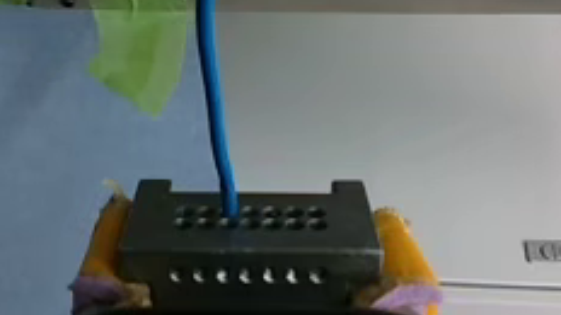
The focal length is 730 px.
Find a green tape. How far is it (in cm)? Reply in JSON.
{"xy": [141, 18], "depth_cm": 53.2}
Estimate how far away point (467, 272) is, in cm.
86.2
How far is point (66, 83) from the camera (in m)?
0.690
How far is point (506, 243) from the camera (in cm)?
87.2
